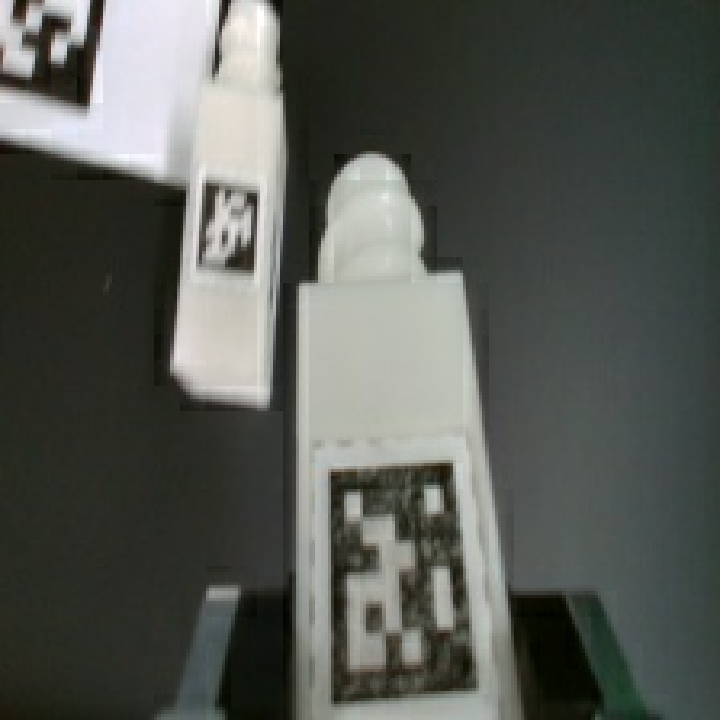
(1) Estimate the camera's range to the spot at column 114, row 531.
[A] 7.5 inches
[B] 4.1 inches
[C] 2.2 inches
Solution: [A] 7.5 inches
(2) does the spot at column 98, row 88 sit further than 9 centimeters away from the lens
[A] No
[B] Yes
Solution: [B] Yes
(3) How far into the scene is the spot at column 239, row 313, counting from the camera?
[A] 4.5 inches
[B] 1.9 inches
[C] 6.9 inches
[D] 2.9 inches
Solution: [C] 6.9 inches
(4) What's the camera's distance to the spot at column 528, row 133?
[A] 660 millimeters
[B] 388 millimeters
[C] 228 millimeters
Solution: [C] 228 millimeters
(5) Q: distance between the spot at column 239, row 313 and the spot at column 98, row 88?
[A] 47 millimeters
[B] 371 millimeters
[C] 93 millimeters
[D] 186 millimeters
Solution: [C] 93 millimeters
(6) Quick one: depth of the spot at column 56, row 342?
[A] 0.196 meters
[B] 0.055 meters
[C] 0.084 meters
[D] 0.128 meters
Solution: [A] 0.196 meters
